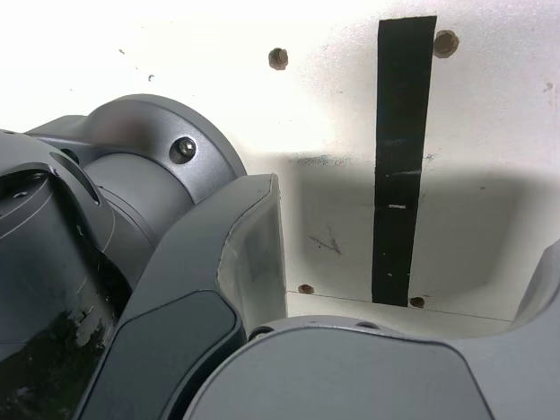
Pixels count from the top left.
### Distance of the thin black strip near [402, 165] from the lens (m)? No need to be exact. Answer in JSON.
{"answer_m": 0.16}

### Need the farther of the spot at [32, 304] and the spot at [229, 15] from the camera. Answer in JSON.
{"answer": "spot at [229, 15]"}

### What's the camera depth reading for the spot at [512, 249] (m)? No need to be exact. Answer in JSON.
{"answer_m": 0.17}

